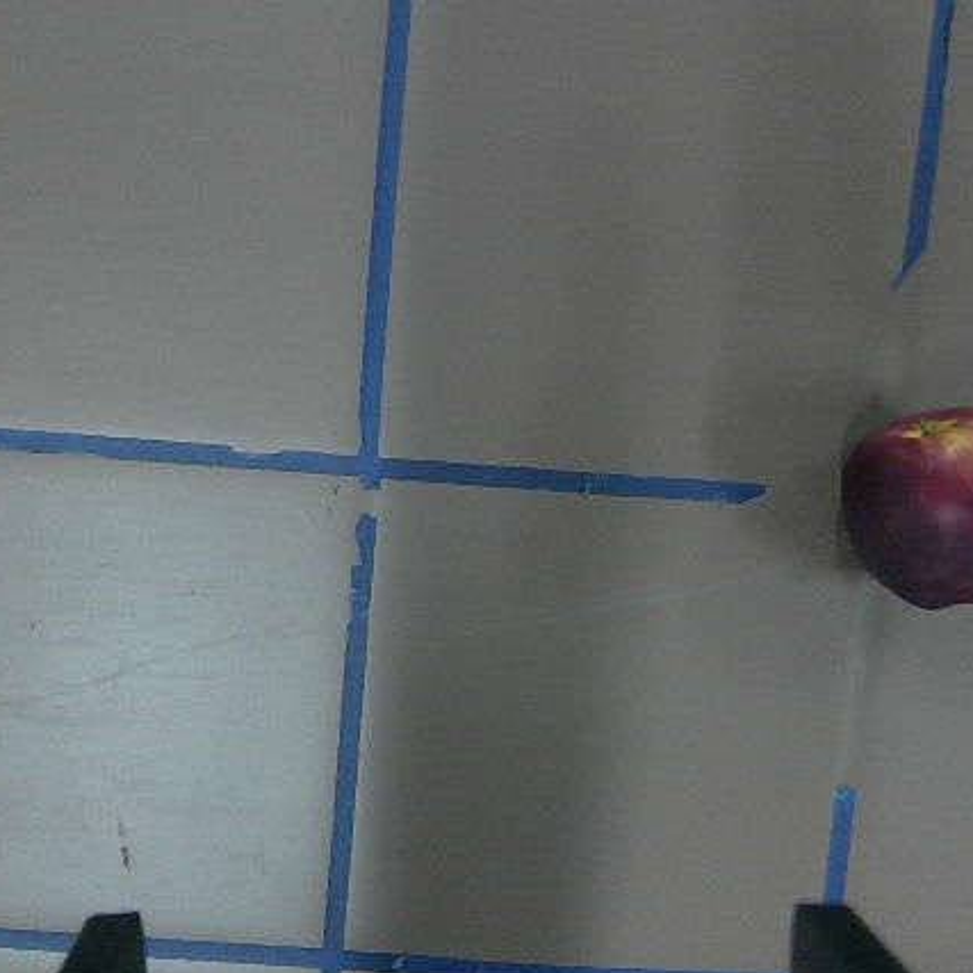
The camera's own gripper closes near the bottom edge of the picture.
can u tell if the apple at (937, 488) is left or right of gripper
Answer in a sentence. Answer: To grasp the apple at (937, 488), the jaws have to slide right.
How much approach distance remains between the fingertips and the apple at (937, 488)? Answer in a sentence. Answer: The forward distance from the fingertips along the gripper's axis to the apple at (937, 488) is 11.1 in.
